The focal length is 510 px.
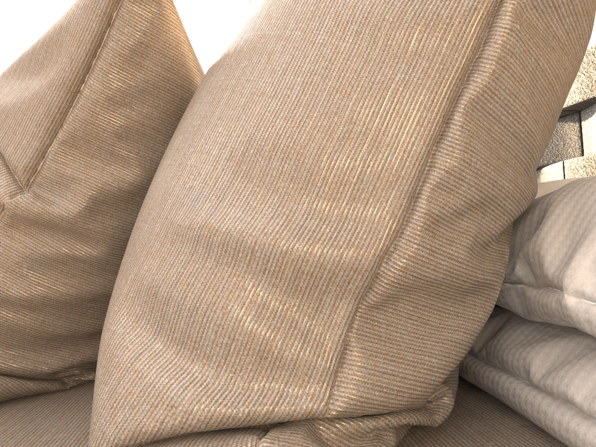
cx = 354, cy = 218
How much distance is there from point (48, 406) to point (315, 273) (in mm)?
364

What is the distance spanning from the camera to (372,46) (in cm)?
31

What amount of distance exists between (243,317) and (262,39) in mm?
185

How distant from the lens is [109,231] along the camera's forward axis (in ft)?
1.59

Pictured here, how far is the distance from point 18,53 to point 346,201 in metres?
3.27

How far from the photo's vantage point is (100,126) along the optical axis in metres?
0.45

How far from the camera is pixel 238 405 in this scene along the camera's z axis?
28cm

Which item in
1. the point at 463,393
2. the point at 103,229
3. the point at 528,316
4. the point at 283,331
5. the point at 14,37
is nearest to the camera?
the point at 283,331

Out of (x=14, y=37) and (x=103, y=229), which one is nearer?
(x=103, y=229)

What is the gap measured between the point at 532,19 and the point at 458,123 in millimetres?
87

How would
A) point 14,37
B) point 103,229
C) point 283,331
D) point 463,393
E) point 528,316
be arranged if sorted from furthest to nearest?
point 14,37 > point 103,229 > point 463,393 > point 528,316 > point 283,331

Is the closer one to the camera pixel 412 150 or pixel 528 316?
pixel 412 150

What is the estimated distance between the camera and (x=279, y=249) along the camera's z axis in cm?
29

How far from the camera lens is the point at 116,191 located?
475 millimetres

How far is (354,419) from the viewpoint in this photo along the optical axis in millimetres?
300

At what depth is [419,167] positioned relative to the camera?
0.30 meters

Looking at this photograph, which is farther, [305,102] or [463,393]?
[463,393]

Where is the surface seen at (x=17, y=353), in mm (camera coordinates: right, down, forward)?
(-329, 132, 500)

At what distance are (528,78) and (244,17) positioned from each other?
0.21m

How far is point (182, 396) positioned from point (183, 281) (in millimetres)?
65

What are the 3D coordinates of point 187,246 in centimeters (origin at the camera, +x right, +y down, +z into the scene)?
(-10, 2, 31)

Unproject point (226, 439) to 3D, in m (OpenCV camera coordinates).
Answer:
(-0.07, 0.12, 0.27)

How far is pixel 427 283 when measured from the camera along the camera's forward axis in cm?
31
